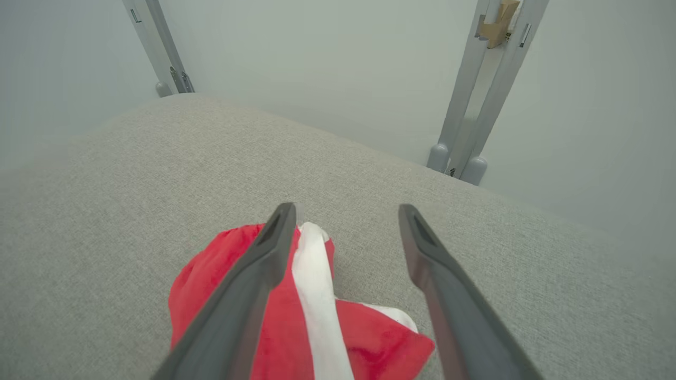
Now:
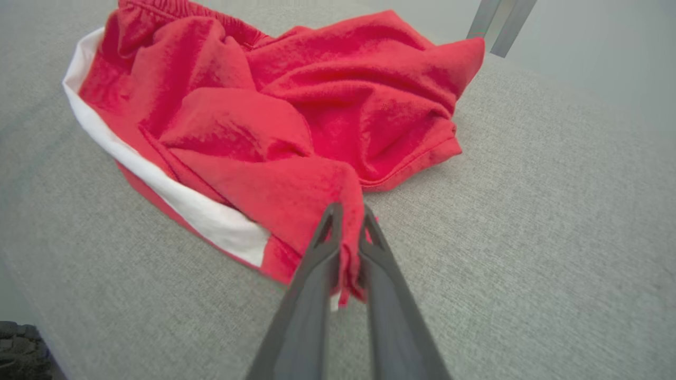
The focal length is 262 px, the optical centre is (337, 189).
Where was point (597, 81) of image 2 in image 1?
[581, 170]
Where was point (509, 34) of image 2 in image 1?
[483, 130]
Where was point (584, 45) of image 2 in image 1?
[561, 139]
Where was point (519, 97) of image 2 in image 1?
[489, 285]
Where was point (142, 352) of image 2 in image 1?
out of view
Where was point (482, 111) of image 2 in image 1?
hidden
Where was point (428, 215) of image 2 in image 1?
out of view
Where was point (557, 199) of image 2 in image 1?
out of view
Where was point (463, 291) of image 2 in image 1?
out of view
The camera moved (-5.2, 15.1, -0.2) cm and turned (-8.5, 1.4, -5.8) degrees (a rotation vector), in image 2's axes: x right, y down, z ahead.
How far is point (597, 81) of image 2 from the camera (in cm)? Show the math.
In image 1: (581, 170)
Lens distortion: too large to triangulate
Estimated depth ≈ 49.0 cm
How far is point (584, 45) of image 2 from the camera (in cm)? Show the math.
In image 1: (561, 139)
Lens distortion: too large to triangulate
Estimated depth ≈ 46.9 cm
